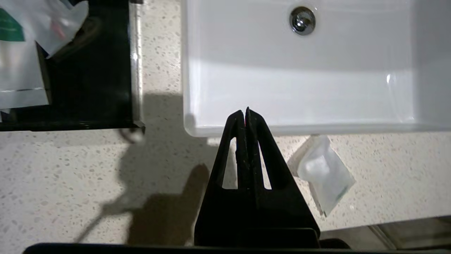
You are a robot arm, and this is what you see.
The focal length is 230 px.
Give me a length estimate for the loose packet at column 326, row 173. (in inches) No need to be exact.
3 in, roughly.
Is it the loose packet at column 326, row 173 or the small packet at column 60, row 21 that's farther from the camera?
It would be the loose packet.
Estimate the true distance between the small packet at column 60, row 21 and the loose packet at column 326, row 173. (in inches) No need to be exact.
Around 14 in, point to point.
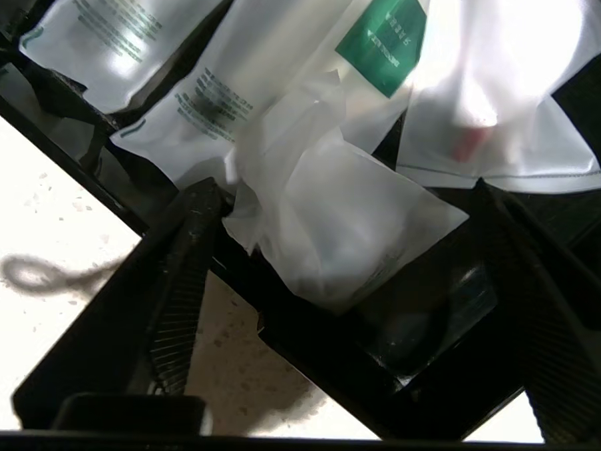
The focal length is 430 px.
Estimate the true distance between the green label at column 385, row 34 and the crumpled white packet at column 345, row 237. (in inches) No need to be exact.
Around 3 in, point to point.
